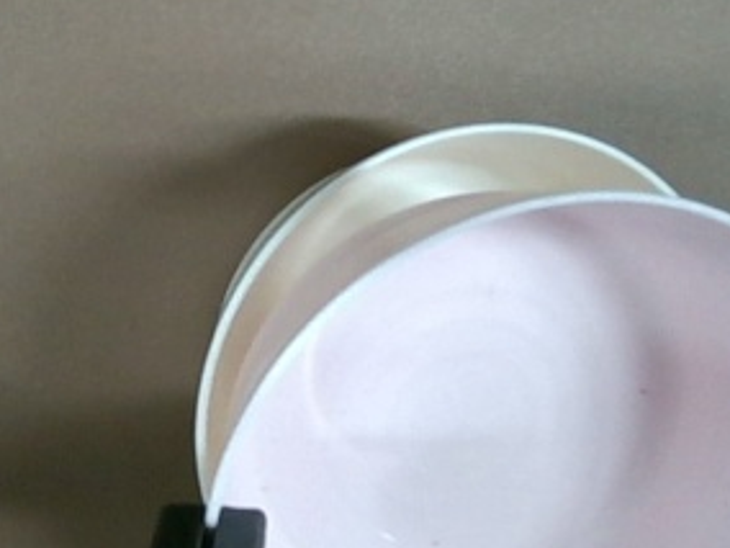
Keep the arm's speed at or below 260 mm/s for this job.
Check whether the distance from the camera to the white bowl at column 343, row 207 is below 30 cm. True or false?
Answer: true
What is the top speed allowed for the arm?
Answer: The top speed allowed for the arm is 260 mm/s.
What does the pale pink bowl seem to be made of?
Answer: It seems to be made of a smooth, hard material such as plastic or ceramic.
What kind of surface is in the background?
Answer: A plain brown surface
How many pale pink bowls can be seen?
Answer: There is one pale pink bowl.
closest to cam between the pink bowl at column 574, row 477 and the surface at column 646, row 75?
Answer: the pink bowl at column 574, row 477
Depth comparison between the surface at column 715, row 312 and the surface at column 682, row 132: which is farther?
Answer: the surface at column 682, row 132
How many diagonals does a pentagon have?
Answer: A pentagon has five diagonals.
